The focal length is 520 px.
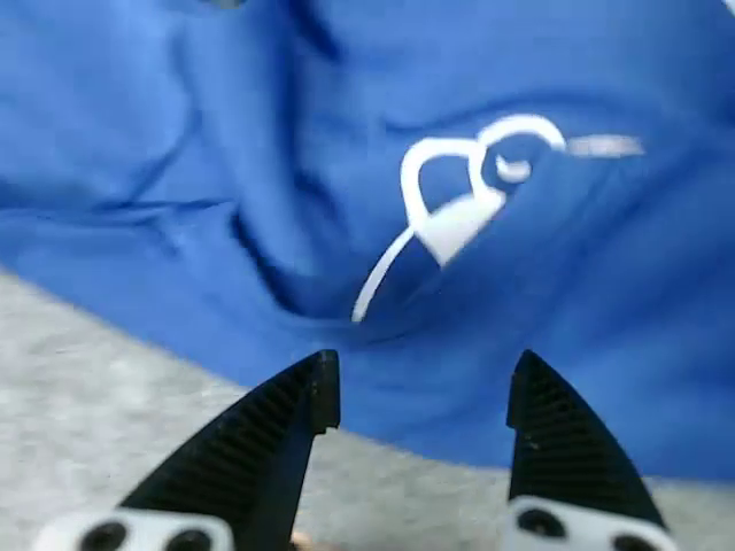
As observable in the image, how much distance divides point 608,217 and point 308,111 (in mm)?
87

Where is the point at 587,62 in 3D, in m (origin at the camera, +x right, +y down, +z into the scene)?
(0.056, -0.050, 0.125)

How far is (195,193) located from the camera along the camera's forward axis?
0.146 metres

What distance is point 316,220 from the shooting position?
148mm

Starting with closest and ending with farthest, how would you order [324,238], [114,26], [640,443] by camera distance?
[114,26] < [324,238] < [640,443]

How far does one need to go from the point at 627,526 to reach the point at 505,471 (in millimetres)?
131

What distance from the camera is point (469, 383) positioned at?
0.175 m

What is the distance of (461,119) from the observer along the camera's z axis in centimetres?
13.4

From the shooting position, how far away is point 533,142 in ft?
0.447

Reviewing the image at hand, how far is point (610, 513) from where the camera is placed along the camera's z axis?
0.076 metres

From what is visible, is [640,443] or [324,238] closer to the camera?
[324,238]

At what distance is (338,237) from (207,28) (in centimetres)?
6.2

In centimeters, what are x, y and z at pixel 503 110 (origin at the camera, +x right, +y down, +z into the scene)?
(3.8, -4.0, 13.3)

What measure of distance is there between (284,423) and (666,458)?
15.7 cm

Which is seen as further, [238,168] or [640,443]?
[640,443]

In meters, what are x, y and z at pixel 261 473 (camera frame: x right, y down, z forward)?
(-0.016, 0.034, 0.088)

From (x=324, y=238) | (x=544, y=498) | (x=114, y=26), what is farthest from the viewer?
(x=324, y=238)

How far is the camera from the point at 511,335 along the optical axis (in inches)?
6.58

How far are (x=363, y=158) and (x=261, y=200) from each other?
0.031 m

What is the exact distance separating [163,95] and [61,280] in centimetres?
6.8

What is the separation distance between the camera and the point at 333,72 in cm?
13.0

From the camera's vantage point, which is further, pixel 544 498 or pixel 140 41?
pixel 140 41

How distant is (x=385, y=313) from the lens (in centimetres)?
16.4
